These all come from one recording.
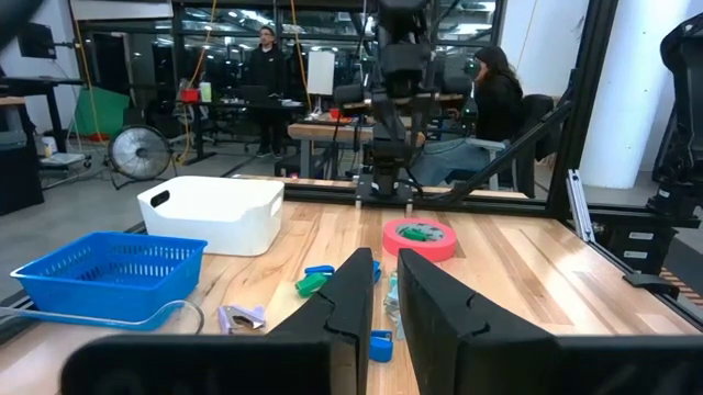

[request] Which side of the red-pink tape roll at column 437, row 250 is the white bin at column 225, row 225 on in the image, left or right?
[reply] left
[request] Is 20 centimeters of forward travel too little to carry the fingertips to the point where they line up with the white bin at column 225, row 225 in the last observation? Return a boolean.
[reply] True
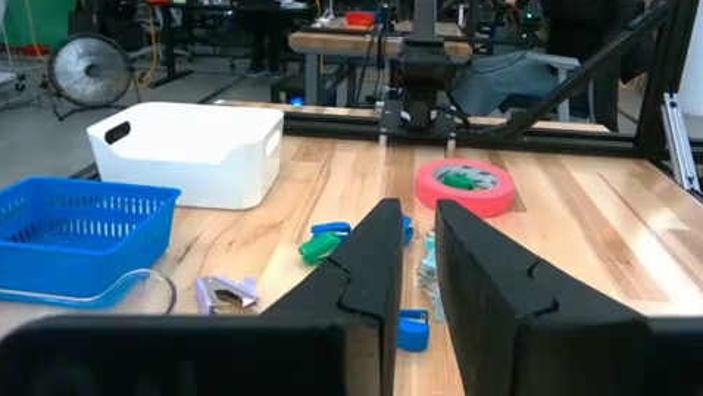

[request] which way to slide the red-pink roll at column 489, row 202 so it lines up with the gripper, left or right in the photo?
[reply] left
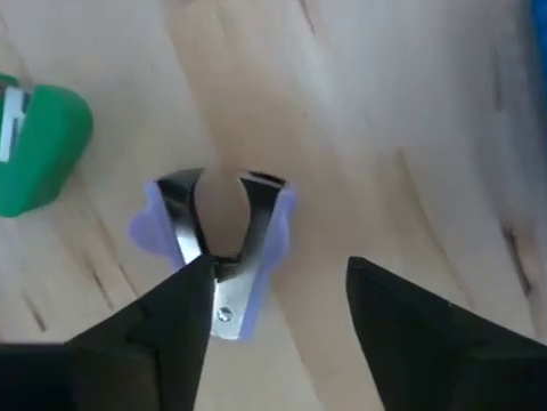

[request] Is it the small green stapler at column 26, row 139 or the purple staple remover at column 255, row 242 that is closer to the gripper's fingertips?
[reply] purple staple remover
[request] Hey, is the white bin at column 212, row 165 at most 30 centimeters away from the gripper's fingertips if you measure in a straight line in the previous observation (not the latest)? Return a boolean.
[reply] False
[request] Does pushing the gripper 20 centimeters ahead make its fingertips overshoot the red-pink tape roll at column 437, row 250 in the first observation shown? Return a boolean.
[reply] False
